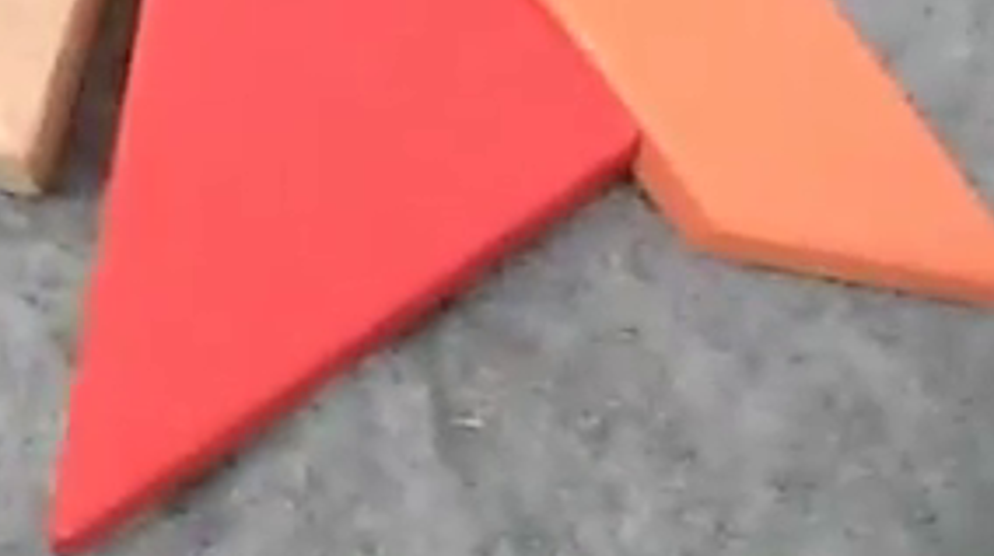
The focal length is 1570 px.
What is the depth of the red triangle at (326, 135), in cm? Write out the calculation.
Real span ≈ 4.6 cm
Endpoints: (126, 99), (601, 185)
Apparent span = sqrt((601 - 126)^2 + (185 - 99)^2) = 483 px
Depth = focal length * real span / apparent span = 1570 * 4.6 / 483 = 15.0 cm
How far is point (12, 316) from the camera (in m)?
0.15
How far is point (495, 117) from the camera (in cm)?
15.2
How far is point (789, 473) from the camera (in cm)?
16.0
